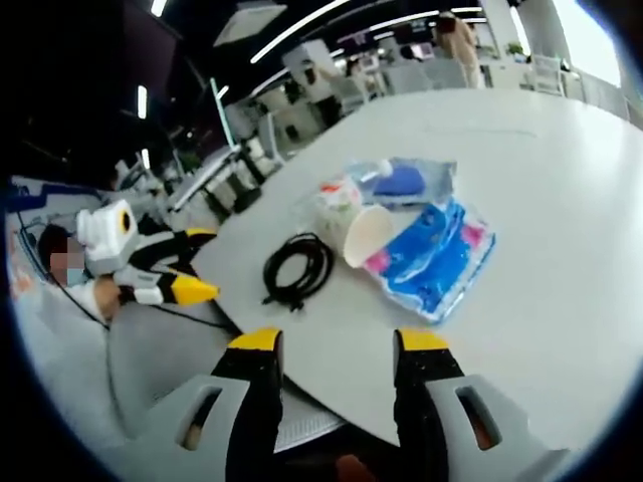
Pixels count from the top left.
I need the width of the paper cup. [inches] Close to 2.4 inches.
